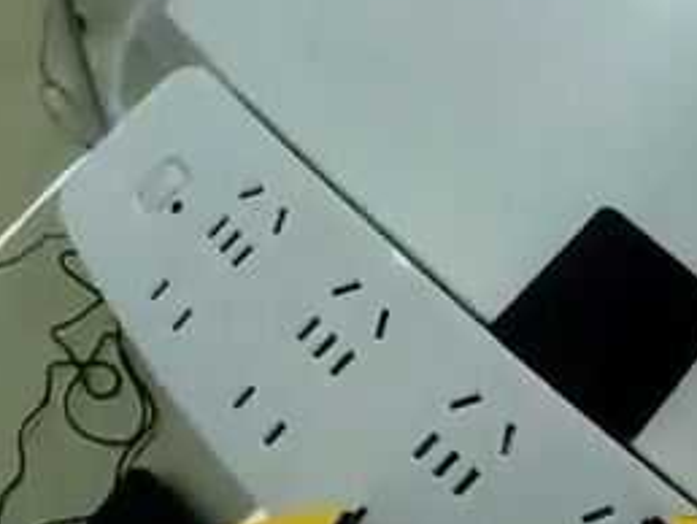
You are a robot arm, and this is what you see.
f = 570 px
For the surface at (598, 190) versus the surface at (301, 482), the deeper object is the surface at (598, 190).
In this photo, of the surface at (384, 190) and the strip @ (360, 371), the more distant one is the surface at (384, 190).
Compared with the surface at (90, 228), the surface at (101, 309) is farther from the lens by 868 millimetres.
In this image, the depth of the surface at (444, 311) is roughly 140 millimetres.
